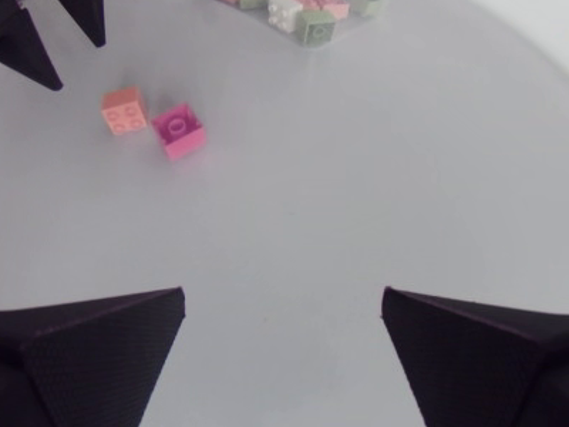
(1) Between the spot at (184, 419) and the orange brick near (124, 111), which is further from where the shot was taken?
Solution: the orange brick near (124, 111)
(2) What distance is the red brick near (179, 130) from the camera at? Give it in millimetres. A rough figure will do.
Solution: 221 mm
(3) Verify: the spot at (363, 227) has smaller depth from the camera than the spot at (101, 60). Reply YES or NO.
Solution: YES
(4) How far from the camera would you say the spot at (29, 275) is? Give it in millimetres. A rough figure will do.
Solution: 187 mm
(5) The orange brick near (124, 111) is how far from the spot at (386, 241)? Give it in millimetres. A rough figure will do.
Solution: 221 mm
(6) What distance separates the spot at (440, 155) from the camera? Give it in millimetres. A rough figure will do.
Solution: 255 mm
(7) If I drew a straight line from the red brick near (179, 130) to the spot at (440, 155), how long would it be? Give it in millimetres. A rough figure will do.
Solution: 214 mm
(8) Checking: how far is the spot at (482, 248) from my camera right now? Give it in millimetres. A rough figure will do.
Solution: 221 mm
